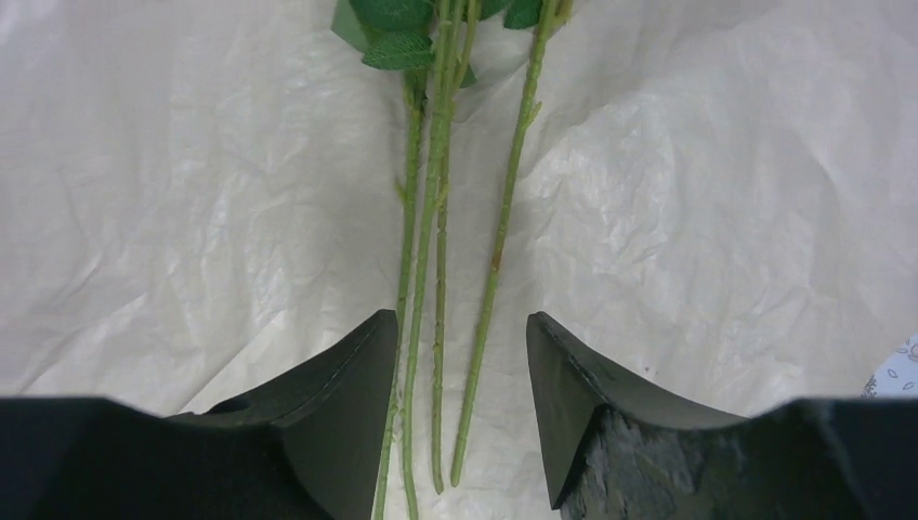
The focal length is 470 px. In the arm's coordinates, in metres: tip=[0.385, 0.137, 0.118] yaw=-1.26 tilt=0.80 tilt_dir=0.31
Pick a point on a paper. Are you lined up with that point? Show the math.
Paper: pixel (712, 246)
Spot straight below the gripper: (463, 284)
Offset right in the picture ≈ 0.140 m
Offset up in the picture ≈ 0.019 m
Picture right, in the arm's axes = (cos(yaw), sin(yaw)) = (cos(-1.26), sin(-1.26)) = (0.306, -0.952)
Picture up, in the arm's axes = (-sin(yaw), cos(yaw)) = (0.952, 0.306)
Move = offset right · picture right + offset up · picture up = 0.140 · (0.306, -0.952) + 0.019 · (0.952, 0.306) = (0.061, -0.127) m
Target = tip + move = (0.385, 0.137) + (0.061, -0.127) = (0.446, 0.010) m
Length of the move = √(0.061² + (-0.127)²) = 0.141 m
Lined up (within 0.02 m)? 0.141 ≥ 0.02, so no
